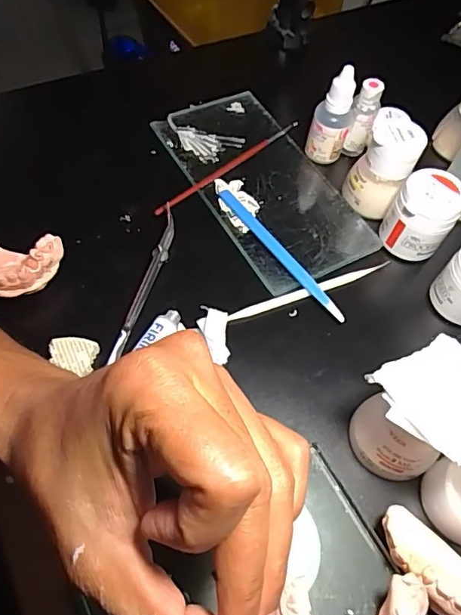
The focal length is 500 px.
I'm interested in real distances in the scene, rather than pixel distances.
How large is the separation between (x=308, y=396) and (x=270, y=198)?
6.44 inches

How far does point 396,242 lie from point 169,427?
0.28 meters

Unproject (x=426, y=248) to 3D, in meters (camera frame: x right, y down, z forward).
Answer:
(0.141, -0.042, 0.364)

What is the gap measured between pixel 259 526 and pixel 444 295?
0.25m

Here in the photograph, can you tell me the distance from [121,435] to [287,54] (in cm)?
48.6

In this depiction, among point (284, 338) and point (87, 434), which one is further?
point (284, 338)

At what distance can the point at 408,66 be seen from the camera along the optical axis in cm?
57.7

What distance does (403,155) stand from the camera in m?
0.36

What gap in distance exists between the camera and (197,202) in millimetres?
388

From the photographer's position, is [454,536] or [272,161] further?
[272,161]

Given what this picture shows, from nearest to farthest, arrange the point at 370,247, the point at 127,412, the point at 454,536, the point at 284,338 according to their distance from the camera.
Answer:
the point at 127,412
the point at 454,536
the point at 284,338
the point at 370,247

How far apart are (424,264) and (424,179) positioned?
0.07 meters

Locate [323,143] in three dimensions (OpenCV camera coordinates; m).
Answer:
(0.075, -0.133, 0.410)

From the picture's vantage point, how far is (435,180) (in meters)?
0.35

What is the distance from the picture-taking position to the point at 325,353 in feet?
1.10

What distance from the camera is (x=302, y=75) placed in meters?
0.54

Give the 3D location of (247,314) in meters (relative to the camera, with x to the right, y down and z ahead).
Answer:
(0.012, 0.005, 0.341)

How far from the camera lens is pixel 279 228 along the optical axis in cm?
38.1

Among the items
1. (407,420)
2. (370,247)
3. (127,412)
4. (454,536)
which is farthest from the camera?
(370,247)

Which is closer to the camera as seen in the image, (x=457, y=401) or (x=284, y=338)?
(x=457, y=401)

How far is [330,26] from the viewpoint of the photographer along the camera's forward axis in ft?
1.75

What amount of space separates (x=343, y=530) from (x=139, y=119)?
0.35 metres

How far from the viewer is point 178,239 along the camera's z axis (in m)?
0.36
